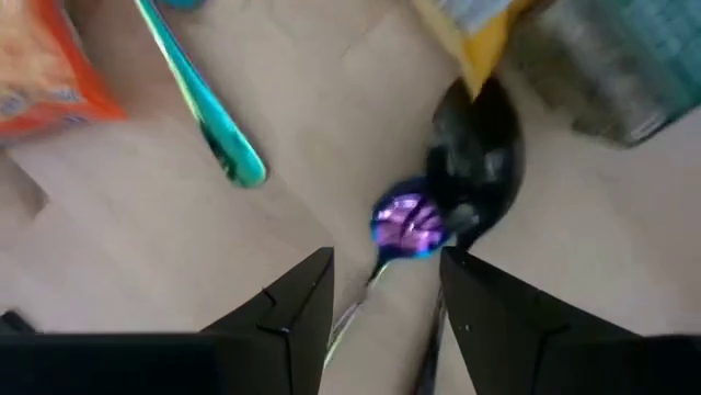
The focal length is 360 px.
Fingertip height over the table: 3.7 cm
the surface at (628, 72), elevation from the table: 4.3 cm
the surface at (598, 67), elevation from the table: 4.3 cm
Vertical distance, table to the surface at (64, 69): 2.6 cm
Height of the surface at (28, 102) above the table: 2.2 cm
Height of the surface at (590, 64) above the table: 4.2 cm
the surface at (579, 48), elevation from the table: 4.2 cm
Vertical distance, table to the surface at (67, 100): 2.2 cm
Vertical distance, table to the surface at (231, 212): 0.0 cm
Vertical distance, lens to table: 13.6 cm
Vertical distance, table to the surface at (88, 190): 0.0 cm
